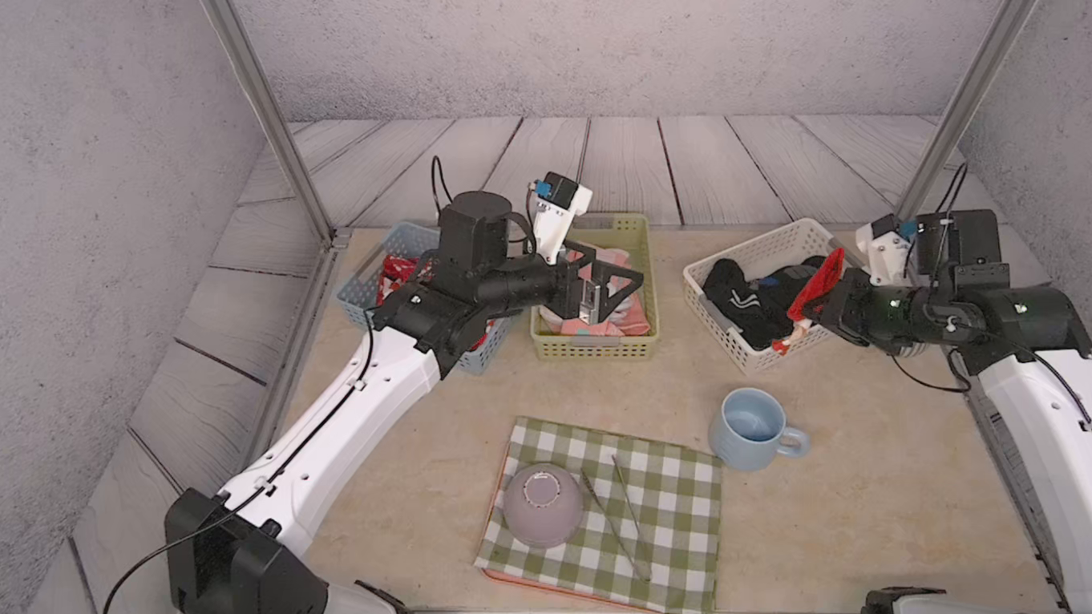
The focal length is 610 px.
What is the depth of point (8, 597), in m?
0.578
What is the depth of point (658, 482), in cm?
88.6
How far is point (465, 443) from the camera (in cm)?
94.2
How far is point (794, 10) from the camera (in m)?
0.938
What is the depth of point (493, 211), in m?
0.566
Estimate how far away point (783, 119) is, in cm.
109.0
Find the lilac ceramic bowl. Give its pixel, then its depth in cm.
(543, 502), 80.7 cm
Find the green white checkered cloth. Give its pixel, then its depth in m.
(647, 534), 0.843 m
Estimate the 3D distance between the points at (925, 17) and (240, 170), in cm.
111.3
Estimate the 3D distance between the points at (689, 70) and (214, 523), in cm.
89.6
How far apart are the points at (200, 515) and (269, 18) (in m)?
0.801
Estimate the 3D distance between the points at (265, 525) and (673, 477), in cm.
61.3
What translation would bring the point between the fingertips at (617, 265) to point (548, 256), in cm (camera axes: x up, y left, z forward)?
0.8, 7.8, -7.5
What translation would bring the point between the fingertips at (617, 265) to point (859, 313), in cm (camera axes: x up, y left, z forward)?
-5.2, -24.9, -7.7
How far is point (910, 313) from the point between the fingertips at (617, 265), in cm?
30.8
